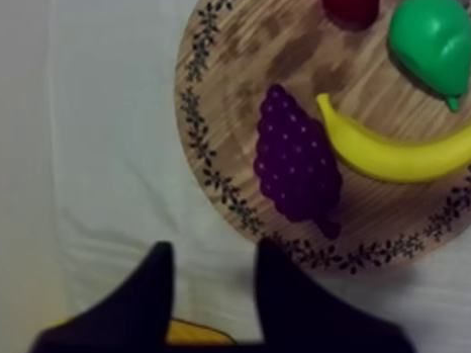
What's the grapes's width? 6.6cm
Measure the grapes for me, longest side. 12.1cm
